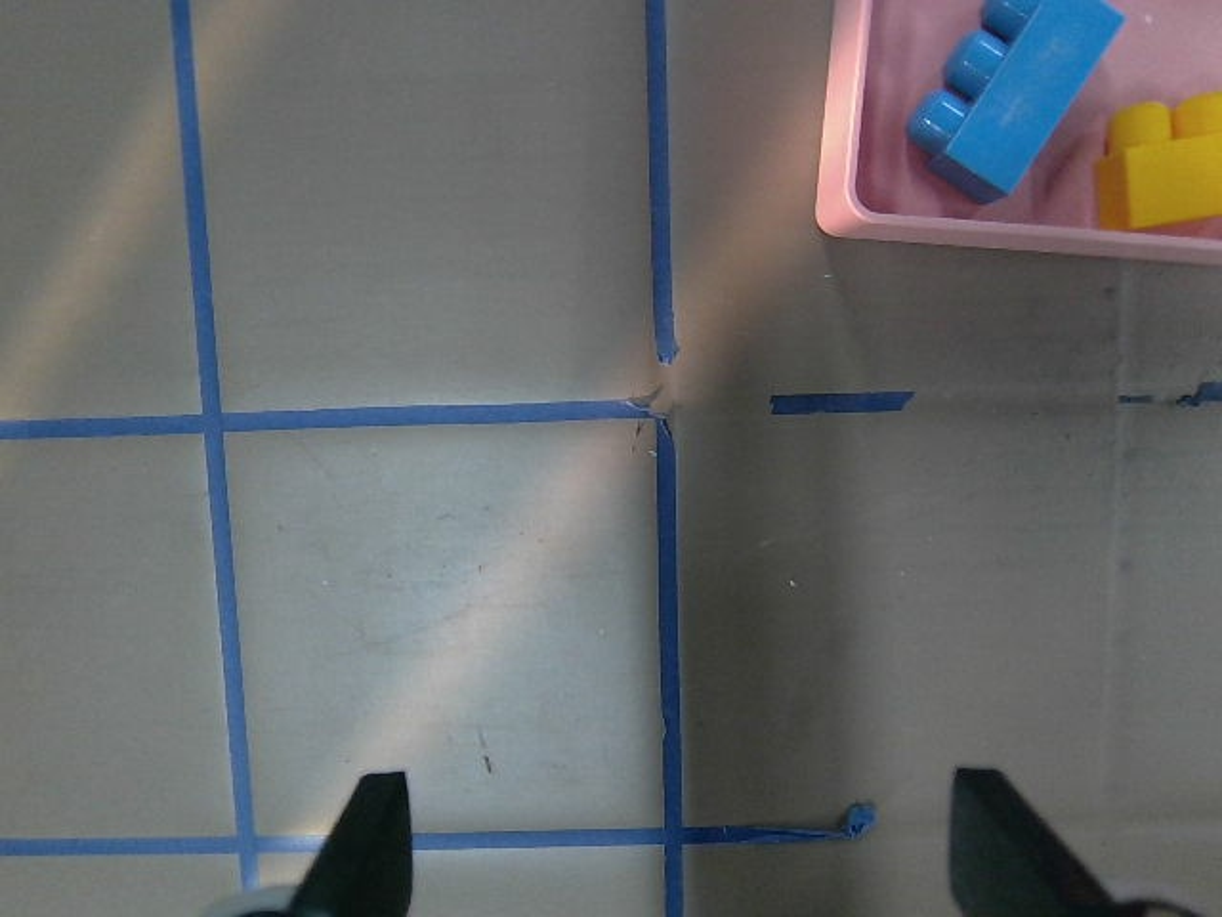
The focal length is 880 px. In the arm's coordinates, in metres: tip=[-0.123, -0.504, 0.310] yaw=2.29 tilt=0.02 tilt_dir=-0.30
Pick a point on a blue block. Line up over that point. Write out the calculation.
Blue block: at (1016, 75)
Where the gripper would land: (648, 500)
Offset right in the picture ~ 0.174 m
Offset up in the picture ~ 0.204 m
Picture right, in the arm's axes = (cos(yaw), sin(yaw)) = (cos(2.29), sin(2.29)) = (-0.659, 0.752)
Picture up, in the arm's axes = (-sin(yaw), cos(yaw)) = (-0.752, -0.659)
Move = offset right * picture right + offset up * picture up = 0.174 * (-0.659, 0.752) + 0.204 * (-0.752, -0.659) = (-0.268, -0.004) m
New position = tip + move = (-0.123, -0.504) + (-0.268, -0.004) = (-0.391, -0.508) m
Distance to move = sqrt((-0.268)**2 + (-0.004)**2) = 0.268 m
Lined up already (within 0.02 m)? 0.268 >= 0.02, so no
